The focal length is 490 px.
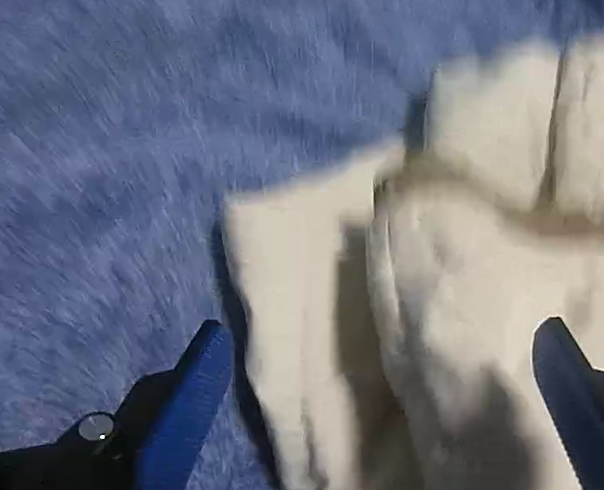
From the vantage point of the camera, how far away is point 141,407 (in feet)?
0.289

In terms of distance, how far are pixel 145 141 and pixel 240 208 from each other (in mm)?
49

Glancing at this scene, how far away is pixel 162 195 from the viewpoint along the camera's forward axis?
0.185 meters

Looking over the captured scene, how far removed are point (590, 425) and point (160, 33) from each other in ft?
0.724

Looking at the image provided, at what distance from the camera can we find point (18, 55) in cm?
15.7

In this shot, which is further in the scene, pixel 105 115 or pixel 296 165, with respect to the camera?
pixel 296 165

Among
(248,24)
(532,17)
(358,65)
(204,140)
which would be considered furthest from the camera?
(532,17)

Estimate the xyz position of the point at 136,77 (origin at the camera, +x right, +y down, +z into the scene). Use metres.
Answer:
(-0.073, -0.069, 0.194)

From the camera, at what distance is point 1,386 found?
122 millimetres

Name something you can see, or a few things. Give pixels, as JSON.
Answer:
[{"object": "tan band", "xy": [519, 289]}]

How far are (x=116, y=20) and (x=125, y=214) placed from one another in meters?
0.088

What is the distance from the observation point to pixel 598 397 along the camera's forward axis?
79 millimetres

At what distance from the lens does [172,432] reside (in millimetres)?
87

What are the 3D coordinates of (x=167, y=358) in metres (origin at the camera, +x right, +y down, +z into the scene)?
(-0.046, 0.038, 0.160)

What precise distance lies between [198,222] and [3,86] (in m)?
0.094

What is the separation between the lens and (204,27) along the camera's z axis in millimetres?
228

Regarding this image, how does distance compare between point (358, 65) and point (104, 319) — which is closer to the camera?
point (104, 319)

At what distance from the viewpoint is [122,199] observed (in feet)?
0.571
